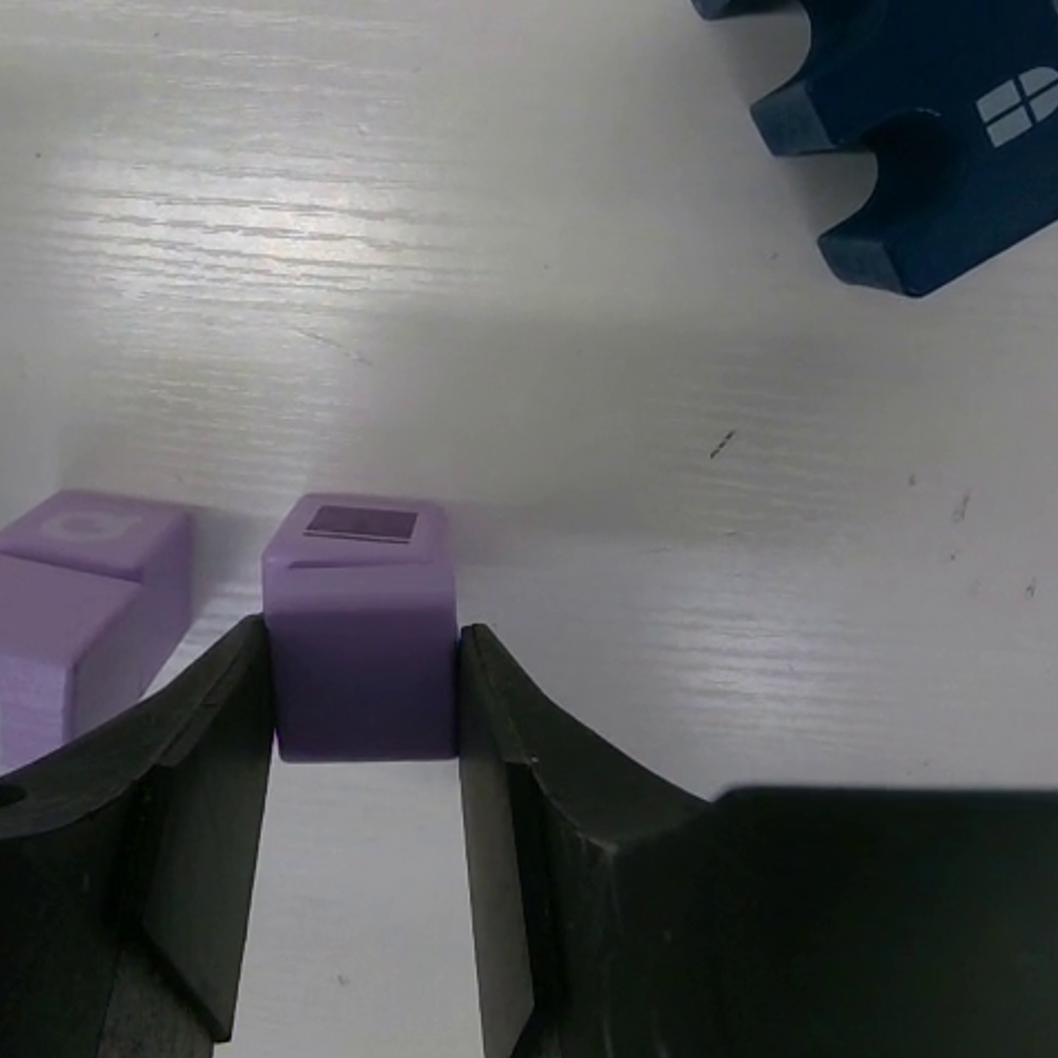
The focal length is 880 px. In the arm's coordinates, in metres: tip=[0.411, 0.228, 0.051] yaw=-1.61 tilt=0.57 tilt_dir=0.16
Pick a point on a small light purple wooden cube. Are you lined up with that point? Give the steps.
Small light purple wooden cube: at (359, 573)
Going straight down, the gripper lands at: (366, 640)
Offset right in the picture ≈ -0.001 m
Offset up in the picture ≈ 0.014 m
Picture right, in the arm's axes = (cos(yaw), sin(yaw)) = (cos(-1.61), sin(-1.61)) = (-0.039, -0.999)
Picture up, in the arm's axes = (-sin(yaw), cos(yaw)) = (0.999, -0.039)
Move = offset right × picture right + offset up × picture up = -0.001 × (-0.039, -0.999) + 0.014 × (0.999, -0.039) = (0.014, 0.000) m
Goal = tip + move = (0.411, 0.228) + (0.014, 0.000) = (0.425, 0.228) m
Length of the move = √(0.014² + 0.000²) = 0.014 m
Lined up (within 0.02 m)? 0.014 < 0.02, so yes
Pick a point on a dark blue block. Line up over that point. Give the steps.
Dark blue block: at (967, 101)
Going straight down, the gripper lands at: (366, 640)
Offset right in the picture ≈ 0.082 m
Offset up in the picture ≈ 0.083 m
Picture right, in the arm's axes = (cos(yaw), sin(yaw)) = (cos(-1.61), sin(-1.61)) = (-0.039, -0.999)
Picture up, in the arm's axes = (-sin(yaw), cos(yaw)) = (0.999, -0.039)
Move = offset right × picture right + offset up × picture up = 0.082 × (-0.039, -0.999) + 0.083 × (0.999, -0.039) = (0.080, -0.085) m
Goal = tip + move = (0.411, 0.228) + (0.080, -0.085) = (0.491, 0.143) m
Length of the move = √(0.080² + (-0.085)²) = 0.117 m
Already lined up (within 0.02 m)? 0.117 ≥ 0.02, so no
